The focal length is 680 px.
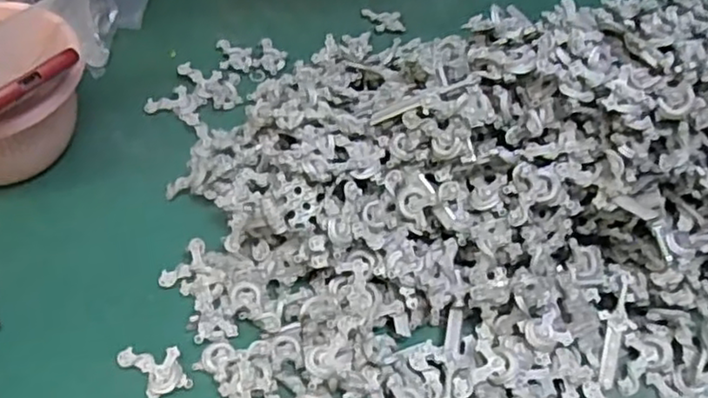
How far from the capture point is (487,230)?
0.454m

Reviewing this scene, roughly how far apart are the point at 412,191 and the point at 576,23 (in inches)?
6.35

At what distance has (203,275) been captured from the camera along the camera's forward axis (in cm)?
47.3

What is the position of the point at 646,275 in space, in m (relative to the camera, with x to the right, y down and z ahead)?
(0.196, 0.051, 0.468)

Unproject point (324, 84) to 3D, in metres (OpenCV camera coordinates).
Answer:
(-0.025, -0.095, 0.552)

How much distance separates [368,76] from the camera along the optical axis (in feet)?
1.884

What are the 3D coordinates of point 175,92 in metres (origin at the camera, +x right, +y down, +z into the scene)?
(-0.159, -0.095, 0.589)

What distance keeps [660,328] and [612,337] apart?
0.033 metres

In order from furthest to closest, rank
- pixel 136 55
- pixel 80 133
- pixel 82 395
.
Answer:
pixel 136 55, pixel 80 133, pixel 82 395

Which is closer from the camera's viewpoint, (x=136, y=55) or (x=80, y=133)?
(x=80, y=133)

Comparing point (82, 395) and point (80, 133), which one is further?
point (80, 133)

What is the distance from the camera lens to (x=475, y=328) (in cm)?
46.2

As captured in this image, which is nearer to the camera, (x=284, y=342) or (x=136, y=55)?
(x=284, y=342)

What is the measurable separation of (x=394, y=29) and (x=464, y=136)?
26.2 centimetres

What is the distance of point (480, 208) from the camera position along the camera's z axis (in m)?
0.469

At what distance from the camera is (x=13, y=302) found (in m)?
0.457

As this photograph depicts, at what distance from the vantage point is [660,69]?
1.430 ft

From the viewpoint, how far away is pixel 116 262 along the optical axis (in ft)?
1.602

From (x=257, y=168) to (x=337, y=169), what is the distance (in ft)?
0.308

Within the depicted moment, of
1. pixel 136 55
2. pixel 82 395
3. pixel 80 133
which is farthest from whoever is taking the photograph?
pixel 136 55

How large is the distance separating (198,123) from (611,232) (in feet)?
1.095

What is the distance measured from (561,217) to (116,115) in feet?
1.231

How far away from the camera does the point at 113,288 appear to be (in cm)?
47.4
